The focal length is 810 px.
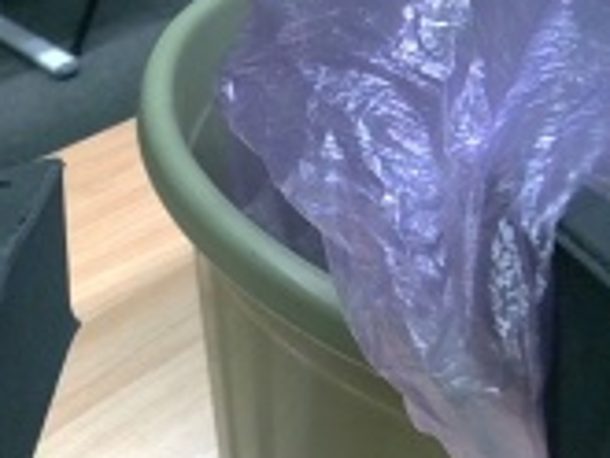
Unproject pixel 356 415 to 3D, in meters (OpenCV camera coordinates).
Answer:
(0.010, 0.039, 0.173)

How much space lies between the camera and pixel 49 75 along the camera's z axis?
1876mm

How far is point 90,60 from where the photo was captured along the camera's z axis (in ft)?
6.380

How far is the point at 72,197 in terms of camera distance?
48.1 cm

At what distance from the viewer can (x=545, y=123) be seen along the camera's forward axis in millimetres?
102

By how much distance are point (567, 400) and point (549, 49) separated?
0.046 metres

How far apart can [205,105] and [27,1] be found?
2.141 meters

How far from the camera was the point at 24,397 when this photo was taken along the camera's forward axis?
0.087 meters

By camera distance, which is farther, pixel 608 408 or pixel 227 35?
pixel 227 35

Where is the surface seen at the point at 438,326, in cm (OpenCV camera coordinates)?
(1.4, 1.1, 9.2)

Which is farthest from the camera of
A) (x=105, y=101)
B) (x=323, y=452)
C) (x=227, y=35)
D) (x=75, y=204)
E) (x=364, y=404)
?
(x=105, y=101)

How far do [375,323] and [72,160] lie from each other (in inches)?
17.78

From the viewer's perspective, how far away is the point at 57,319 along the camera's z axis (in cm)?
9.9

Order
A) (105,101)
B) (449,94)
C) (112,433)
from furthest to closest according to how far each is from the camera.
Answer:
(105,101), (112,433), (449,94)

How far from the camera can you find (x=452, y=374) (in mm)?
91

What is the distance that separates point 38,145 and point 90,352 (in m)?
1.365

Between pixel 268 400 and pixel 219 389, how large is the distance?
38 millimetres

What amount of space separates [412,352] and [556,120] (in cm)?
3.5

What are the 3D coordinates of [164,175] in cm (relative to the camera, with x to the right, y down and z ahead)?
(-3.1, -1.2, 17.5)

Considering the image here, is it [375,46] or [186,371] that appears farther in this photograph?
[186,371]

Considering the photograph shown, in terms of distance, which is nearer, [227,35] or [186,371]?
[227,35]

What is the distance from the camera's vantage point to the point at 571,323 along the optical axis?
89 millimetres

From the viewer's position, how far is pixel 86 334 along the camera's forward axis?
0.396 m
